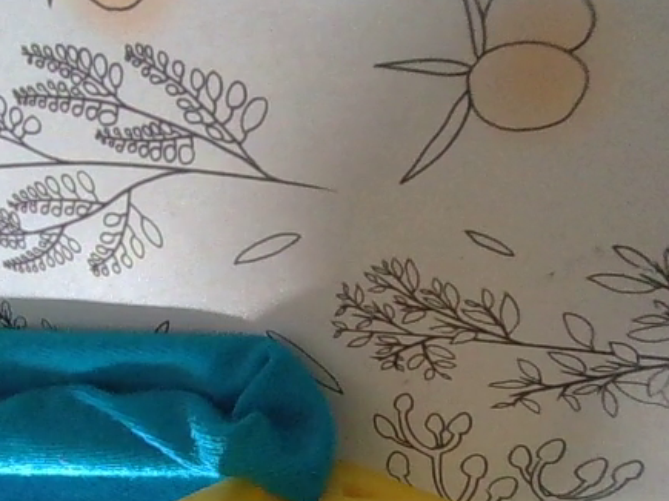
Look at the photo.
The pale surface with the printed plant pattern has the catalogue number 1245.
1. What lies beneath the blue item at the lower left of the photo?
The blue item lies on a pale surface printed with botanical line drawings.
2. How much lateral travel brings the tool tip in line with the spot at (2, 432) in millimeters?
Left: 49 millimeters.
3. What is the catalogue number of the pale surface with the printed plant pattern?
The catalogue number of the patterned surface is 1245.
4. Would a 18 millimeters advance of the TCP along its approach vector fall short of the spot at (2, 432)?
No.
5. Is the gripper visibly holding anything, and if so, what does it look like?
It is not clear that the gripper is holding anything, as no gripper fingers can be plainly identified in view.
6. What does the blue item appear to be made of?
A soft, velvety fabric
